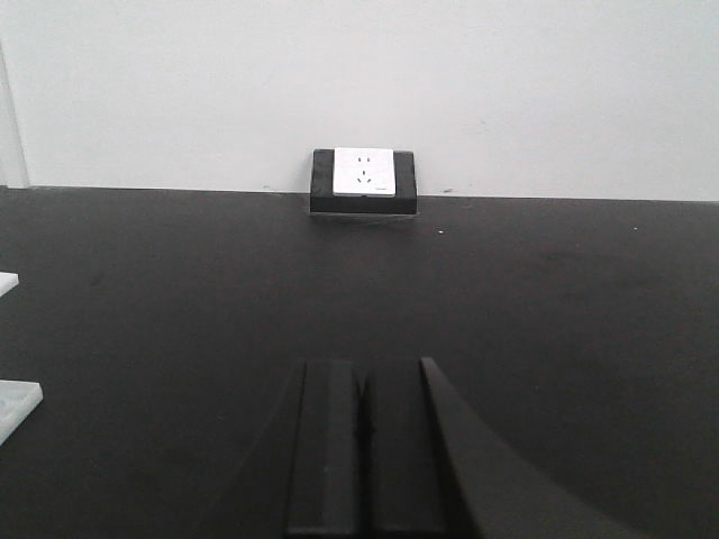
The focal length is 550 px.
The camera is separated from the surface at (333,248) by 64 cm.
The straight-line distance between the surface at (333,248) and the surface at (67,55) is 46 cm.
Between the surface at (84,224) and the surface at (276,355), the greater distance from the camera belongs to the surface at (84,224).
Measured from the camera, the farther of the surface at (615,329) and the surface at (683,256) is the surface at (683,256).
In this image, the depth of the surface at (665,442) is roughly 37 cm.
